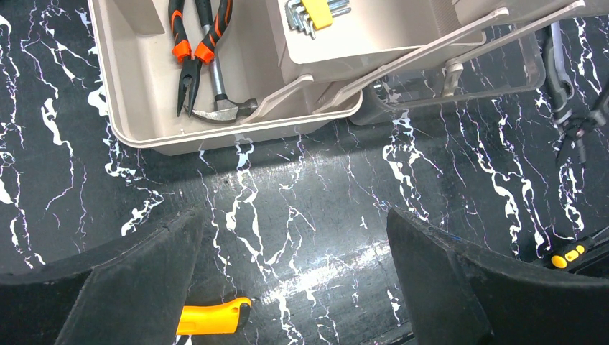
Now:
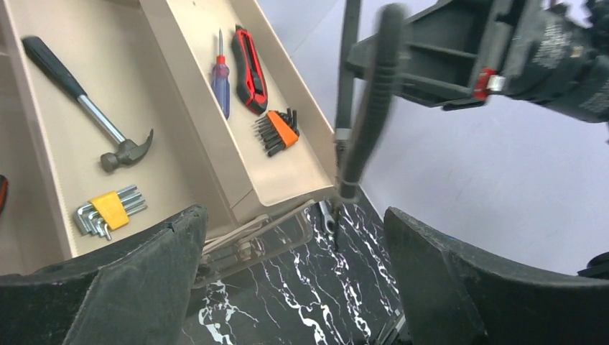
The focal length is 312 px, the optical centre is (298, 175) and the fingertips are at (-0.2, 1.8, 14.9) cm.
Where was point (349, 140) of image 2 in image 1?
out of view
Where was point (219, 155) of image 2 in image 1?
out of view
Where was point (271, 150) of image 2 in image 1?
out of view
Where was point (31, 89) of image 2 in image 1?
out of view
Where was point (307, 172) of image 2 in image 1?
out of view
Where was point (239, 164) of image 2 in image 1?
out of view
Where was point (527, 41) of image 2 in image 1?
out of view
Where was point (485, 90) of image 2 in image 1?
out of view
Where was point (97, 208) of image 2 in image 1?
[304, 3]
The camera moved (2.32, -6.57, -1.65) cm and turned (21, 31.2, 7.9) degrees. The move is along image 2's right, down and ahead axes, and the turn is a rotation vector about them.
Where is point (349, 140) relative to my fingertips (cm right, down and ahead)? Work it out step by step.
Match in image 1: out of view, so can't triangulate
Depth by eye ≈ 13.1 cm
Right of the camera = (x - centre x) * depth / focal length = (349 - 298) * 13.1 / 312 = 2.1 cm
Down from the camera = (y - centre y) * depth / focal length = (140 - 175) * 13.1 / 312 = -1.5 cm
Offset = (right, down, depth) - fingertips = (2.1, -1.5, 13.1) - (-0.2, 1.8, 14.9) = (2.3, -3.3, -1.8) cm
Between the fingers? no
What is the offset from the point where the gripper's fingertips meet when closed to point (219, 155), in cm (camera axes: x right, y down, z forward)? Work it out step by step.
Match in image 1: out of view, so can't triangulate
Depth by eye ≈ 29.4 cm
Right of the camera = (x - centre x) * depth / focal length = (219 - 298) * 29.4 / 312 = -7.4 cm
Down from the camera = (y - centre y) * depth / focal length = (155 - 175) * 29.4 / 312 = -1.9 cm
Offset = (right, down, depth) - fingertips = (-7.4, -1.9, 29.4) - (-0.2, 1.8, 14.9) = (-7.2, -3.7, 14.5) cm
Between the fingers? no
